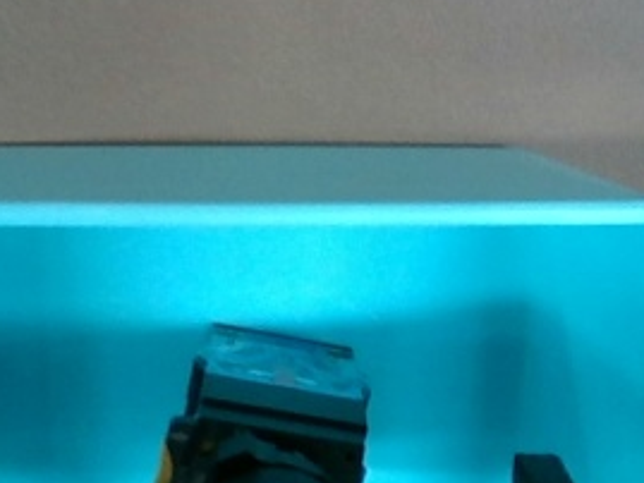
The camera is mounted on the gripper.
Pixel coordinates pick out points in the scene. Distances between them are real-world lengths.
As the crow flies, point [75, 259] to point [341, 417] is 71 mm.
Along the camera's viewing axis, point [298, 426] is 171 mm out.
Subtracting the depth of point [537, 477] from that of point [568, 309] gives 53 mm.
The direct distance between point [568, 309] and point [298, 426] works out to 65 mm.
Looking through the camera, point [75, 259] is about 205 mm away.
From where the picture was taken, point [22, 233] is about 203 mm away.
